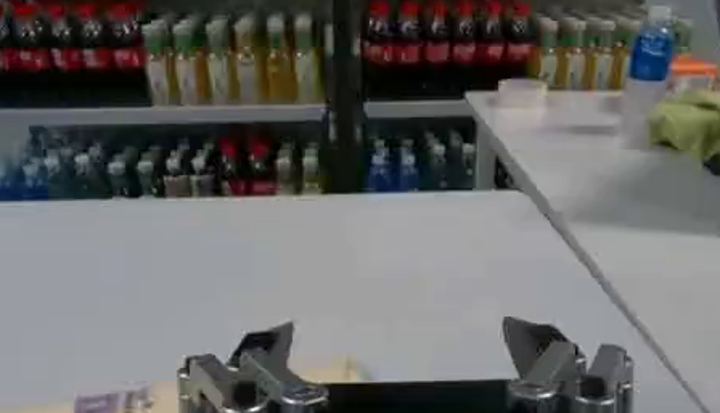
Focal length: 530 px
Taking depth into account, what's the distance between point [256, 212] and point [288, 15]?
Looks like 36.9 inches.

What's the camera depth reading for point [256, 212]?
Point [256, 212] sits about 24.4 inches away.

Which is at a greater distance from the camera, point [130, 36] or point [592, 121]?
Point [130, 36] is the more distant one.

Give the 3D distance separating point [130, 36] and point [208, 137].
roughly 14.3 inches

